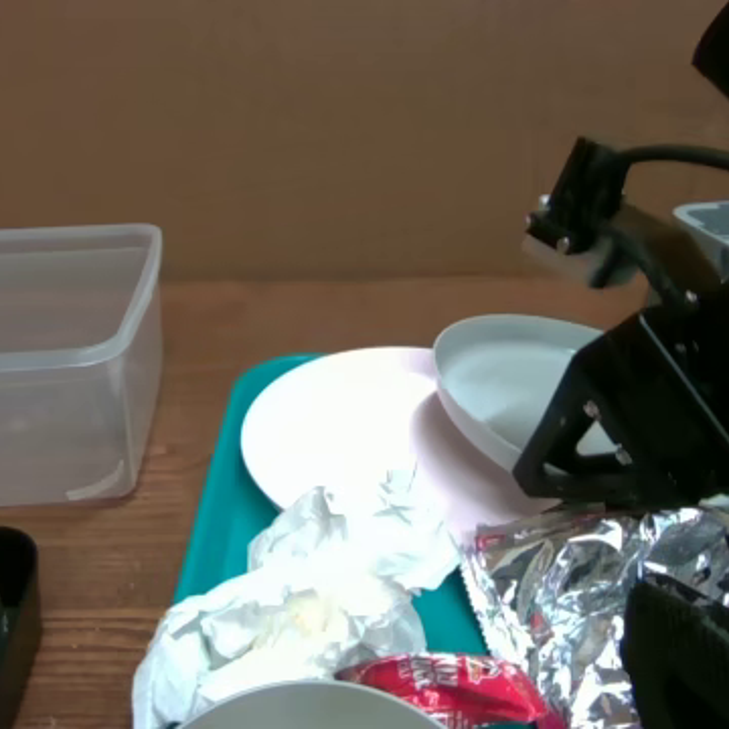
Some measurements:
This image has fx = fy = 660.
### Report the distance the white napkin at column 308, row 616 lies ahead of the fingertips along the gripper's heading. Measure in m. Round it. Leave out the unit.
0.10

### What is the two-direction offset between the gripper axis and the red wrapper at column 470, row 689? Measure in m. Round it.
right: 0.06 / down: 0.14

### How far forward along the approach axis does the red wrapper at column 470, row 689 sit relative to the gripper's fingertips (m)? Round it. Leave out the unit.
0.09

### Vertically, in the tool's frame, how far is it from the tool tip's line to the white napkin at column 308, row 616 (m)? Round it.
down: 0.11

